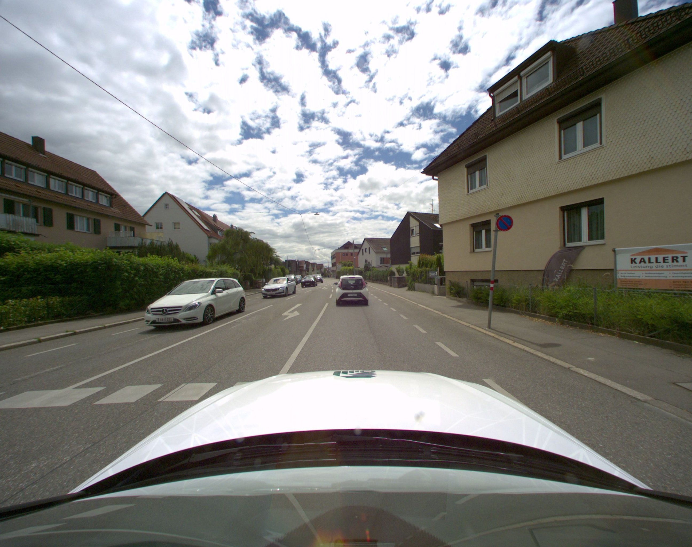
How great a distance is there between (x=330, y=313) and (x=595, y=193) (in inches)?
374

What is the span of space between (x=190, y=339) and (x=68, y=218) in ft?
75.9

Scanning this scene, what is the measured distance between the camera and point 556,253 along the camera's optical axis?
352 inches

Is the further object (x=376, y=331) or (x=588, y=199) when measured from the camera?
(x=588, y=199)

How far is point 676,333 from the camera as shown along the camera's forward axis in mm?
4377

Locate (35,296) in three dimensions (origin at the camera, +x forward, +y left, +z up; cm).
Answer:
(1052, 1280, -99)

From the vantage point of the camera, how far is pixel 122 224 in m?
25.0

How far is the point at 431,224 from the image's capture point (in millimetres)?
35450

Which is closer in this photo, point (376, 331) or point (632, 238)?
point (376, 331)

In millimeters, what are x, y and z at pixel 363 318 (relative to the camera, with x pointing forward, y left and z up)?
(8742, -421, -1550)

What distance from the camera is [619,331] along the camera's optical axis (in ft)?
17.0

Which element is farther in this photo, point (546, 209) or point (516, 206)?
point (516, 206)

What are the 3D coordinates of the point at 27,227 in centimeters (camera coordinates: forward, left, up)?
(1519, 1896, 257)

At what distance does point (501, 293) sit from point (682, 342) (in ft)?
16.1

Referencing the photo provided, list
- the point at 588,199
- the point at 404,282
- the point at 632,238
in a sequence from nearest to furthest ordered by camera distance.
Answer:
the point at 632,238 < the point at 588,199 < the point at 404,282

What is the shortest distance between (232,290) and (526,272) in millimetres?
11655

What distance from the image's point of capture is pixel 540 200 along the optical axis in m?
9.52

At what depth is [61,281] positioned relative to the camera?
1051cm

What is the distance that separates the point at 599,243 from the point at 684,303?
4.13m

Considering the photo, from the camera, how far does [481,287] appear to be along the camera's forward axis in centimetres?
1056

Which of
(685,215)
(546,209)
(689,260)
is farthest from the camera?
(546,209)

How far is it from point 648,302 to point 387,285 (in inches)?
991

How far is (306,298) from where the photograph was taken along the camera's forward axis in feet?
54.5
